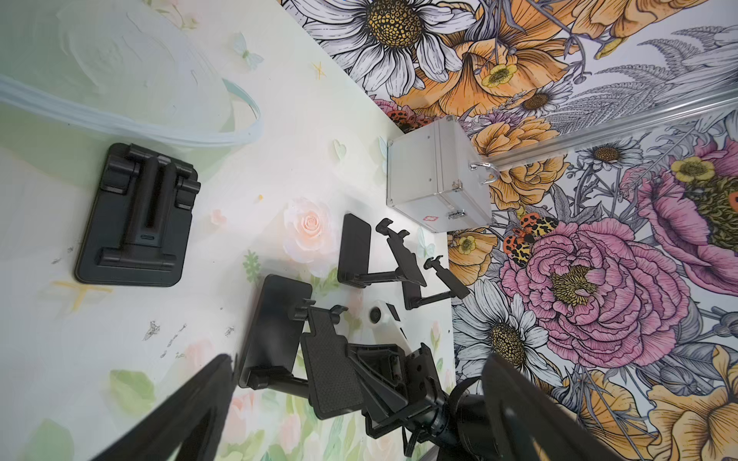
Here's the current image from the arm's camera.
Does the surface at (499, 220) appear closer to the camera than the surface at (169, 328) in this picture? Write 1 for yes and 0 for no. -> 0
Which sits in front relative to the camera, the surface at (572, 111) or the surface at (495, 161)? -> The surface at (572, 111)
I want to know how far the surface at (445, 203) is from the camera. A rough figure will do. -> 551 mm
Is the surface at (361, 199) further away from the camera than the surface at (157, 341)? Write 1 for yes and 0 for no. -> 1
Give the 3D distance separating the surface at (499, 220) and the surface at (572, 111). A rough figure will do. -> 321 mm
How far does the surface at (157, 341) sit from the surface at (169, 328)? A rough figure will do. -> 13 mm
